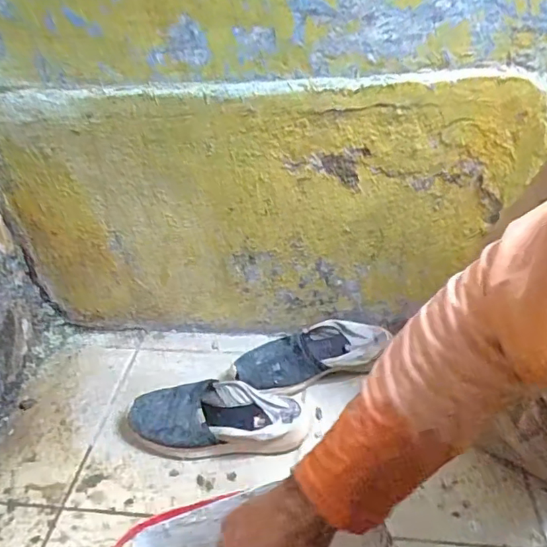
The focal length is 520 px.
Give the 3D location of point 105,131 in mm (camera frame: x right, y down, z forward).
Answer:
(-237, -200, 734)

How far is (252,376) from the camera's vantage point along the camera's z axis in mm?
795

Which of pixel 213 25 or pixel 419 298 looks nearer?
pixel 213 25

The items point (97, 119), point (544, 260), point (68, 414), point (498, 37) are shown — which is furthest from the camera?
point (68, 414)

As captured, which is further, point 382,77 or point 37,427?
point 37,427

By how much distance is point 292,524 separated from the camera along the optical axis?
1.447ft

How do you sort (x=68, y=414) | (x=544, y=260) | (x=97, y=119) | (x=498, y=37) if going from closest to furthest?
1. (x=544, y=260)
2. (x=498, y=37)
3. (x=97, y=119)
4. (x=68, y=414)

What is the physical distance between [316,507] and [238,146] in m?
0.48

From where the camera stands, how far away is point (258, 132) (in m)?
0.71

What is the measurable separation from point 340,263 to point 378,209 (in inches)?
4.36

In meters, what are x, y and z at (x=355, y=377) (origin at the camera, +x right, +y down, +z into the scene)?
(0.131, 0.165, 0.830)

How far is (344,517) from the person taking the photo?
1.400 ft

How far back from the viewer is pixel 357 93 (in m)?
0.67

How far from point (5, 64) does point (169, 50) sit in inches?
9.25

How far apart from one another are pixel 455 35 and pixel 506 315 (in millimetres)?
433

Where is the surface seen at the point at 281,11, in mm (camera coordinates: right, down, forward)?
(10, -323, 645)

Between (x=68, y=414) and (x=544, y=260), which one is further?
(x=68, y=414)

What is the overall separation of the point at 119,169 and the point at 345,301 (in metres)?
0.41

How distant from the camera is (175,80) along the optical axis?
0.70 meters

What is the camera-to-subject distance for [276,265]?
840mm

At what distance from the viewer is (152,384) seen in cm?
86.1

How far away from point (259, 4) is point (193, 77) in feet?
0.41

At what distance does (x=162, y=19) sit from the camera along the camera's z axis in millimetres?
669
